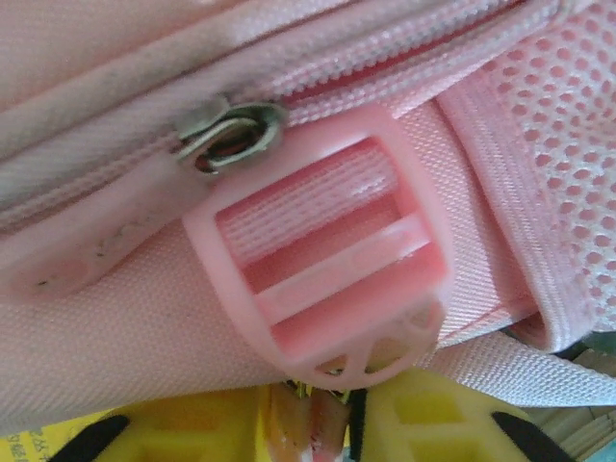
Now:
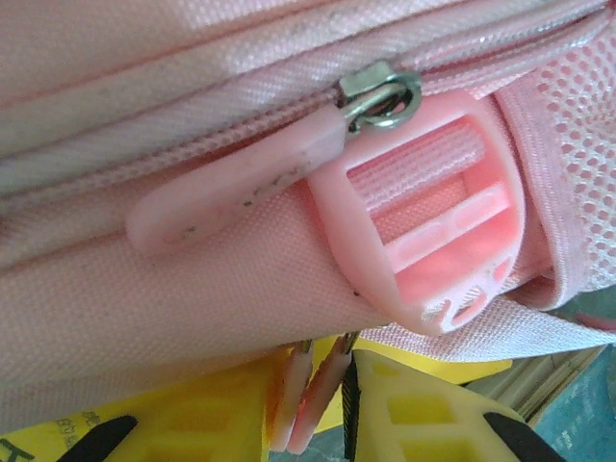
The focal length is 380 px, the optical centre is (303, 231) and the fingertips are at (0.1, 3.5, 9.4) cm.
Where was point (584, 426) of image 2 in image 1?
out of view
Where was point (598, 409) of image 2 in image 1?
out of view
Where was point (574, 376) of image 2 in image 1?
[614, 436]
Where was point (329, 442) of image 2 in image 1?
out of view
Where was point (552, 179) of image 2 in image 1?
[522, 199]
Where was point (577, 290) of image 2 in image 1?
[582, 331]
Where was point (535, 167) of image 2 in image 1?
[495, 186]
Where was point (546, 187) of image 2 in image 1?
[513, 209]
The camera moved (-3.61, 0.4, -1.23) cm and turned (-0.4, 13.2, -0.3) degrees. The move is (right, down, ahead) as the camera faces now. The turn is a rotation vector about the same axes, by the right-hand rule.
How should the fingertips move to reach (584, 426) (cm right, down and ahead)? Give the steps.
Same point in image 1: out of view, so can't triangulate
Depth by eye ≈ 13.8 cm
Right of the camera ≈ 10.3 cm
Down from the camera ≈ 7.2 cm
From the fingertips = (right, down, depth) − fingertips = (10.3, 7.2, 13.8) − (0.1, 3.5, 9.4) = (10.2, 3.7, 4.4) cm
Between the fingers? no
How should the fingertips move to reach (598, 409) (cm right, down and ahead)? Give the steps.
Same point in image 1: out of view, so can't triangulate
Depth by eye ≈ 13.8 cm
Right of the camera = (x − centre x) × depth ÷ focal length = (598 − 303) × 13.8 ÷ 380 = 10.7 cm
Down from the camera = (y − centre y) × depth ÷ focal length = (409 − 231) × 13.8 ÷ 380 = 6.5 cm
From the fingertips = (right, down, depth) − fingertips = (10.7, 6.5, 13.8) − (0.1, 3.5, 9.4) = (10.6, 3.0, 4.4) cm
Between the fingers? no
